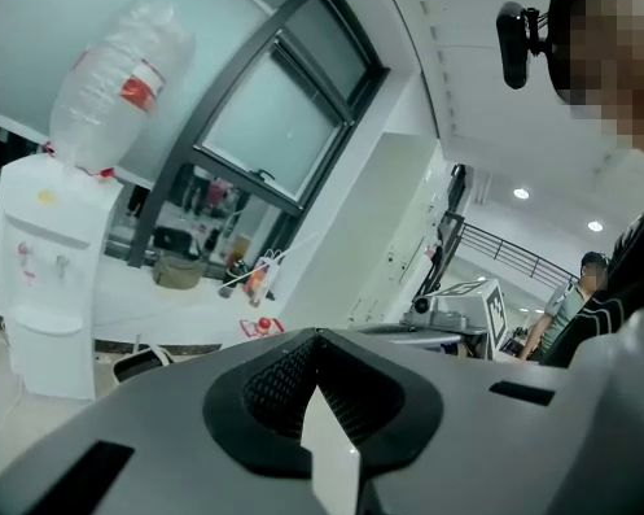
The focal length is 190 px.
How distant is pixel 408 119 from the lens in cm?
133.4

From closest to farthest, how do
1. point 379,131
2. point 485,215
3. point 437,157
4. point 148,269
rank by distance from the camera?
point 148,269, point 437,157, point 379,131, point 485,215

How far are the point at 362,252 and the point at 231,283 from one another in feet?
2.637

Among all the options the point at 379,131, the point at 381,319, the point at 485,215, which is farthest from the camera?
the point at 485,215

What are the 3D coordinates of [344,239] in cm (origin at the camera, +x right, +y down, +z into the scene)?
(13.7, -11.1, 120.5)

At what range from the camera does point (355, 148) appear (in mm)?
1278

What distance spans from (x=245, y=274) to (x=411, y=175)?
1.133m

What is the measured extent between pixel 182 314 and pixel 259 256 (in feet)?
2.557

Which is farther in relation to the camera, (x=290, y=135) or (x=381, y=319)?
(x=381, y=319)

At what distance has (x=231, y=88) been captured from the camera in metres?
0.712

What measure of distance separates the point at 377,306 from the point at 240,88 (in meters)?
1.655

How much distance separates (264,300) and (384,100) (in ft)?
5.832

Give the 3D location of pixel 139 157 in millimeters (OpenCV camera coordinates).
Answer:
(-871, -447, 639)

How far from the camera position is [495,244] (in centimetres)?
444.1

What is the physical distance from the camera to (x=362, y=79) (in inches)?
50.00

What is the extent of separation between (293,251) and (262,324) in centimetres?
62.4

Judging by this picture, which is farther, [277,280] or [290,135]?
[277,280]

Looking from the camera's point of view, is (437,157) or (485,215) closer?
(437,157)

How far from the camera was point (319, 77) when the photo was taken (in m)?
0.932

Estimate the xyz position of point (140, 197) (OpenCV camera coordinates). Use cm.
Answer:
(-91.6, -27.3, 73.5)

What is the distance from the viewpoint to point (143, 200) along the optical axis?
745mm

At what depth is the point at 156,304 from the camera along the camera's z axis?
0.768m

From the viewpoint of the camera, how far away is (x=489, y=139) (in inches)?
64.36
